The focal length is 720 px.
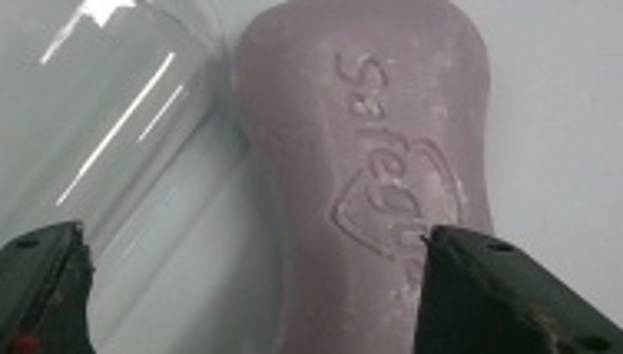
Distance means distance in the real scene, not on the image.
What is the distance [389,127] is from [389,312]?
0.033m

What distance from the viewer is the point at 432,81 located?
0.453ft

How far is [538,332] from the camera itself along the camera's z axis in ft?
0.251

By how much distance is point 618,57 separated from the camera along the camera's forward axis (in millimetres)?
182

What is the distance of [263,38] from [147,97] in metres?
0.033

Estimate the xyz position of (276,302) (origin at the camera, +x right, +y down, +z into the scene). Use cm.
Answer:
(-0.8, 2.7, 15.2)

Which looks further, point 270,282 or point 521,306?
point 270,282

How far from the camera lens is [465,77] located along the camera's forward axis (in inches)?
5.57

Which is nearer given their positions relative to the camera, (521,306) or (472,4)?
(521,306)

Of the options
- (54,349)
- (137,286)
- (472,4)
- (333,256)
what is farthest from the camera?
(472,4)

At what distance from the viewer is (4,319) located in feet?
0.234

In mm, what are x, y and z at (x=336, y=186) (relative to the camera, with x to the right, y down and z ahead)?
(4, 2, 131)

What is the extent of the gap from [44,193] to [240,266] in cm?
4.5

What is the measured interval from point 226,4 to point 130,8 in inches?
0.87

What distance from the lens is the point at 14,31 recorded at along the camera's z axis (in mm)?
158

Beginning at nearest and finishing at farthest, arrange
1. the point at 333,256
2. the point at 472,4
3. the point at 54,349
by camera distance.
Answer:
the point at 54,349 → the point at 333,256 → the point at 472,4

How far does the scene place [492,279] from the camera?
0.284 feet

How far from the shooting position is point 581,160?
0.569ft

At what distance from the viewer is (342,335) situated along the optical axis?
0.406ft

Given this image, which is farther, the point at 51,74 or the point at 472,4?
the point at 472,4

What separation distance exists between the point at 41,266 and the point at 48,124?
7.8cm

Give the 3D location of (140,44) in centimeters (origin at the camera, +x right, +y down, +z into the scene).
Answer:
(-3.9, -3.0, 16.3)
